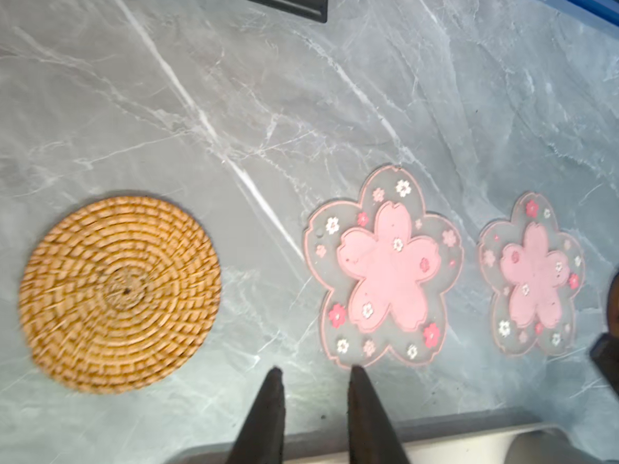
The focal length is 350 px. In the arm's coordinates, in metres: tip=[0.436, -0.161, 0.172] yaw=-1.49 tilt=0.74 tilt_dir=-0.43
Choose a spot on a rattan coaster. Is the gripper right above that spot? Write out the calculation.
Rattan coaster: pixel (121, 280)
Going straight down, the gripper lands at: (218, 306)
Error right in the image ≈ -0.057 m
Error up in the image ≈ 0.018 m
Image right, in the arm's axes = (cos(yaw), sin(yaw)) = (cos(-1.49), sin(-1.49)) = (0.081, -0.997)
Image up, in the arm's axes = (-sin(yaw), cos(yaw)) = (0.997, 0.081)
Move = error right × image right + error up × image up = -0.057 × (0.081, -0.997) + 0.018 × (0.997, 0.081) = (0.013, 0.058) m
New position = tip + move = (0.436, -0.161) + (0.013, 0.058) = (0.449, -0.103) m
Length of the move = √(0.013² + 0.058²) = 0.059 m
Lined up (within 0.02 m)? 0.059 ≥ 0.02, so no
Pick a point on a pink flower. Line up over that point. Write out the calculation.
Pink flower: pixel (533, 267)
Going straight down, the gripper lands at: (218, 306)
Error right in the image ≈ 0.313 m
Error up in the image ≈ 0.016 m
Image right, in the arm's axes = (cos(yaw), sin(yaw)) = (cos(-1.49), sin(-1.49)) = (0.081, -0.997)
Image up, in the arm's axes = (-sin(yaw), cos(yaw)) = (0.997, 0.081)
Move = error right × image right + error up × image up = 0.313 × (0.081, -0.997) + 0.016 × (0.997, 0.081) = (0.041, -0.311) m
New position = tip + move = (0.436, -0.161) + (0.041, -0.311) = (0.477, -0.472) m
Length of the move = √(0.041² + (-0.311)²) = 0.314 m
Already lined up (within 0.02 m)? 0.314 ≥ 0.02, so no
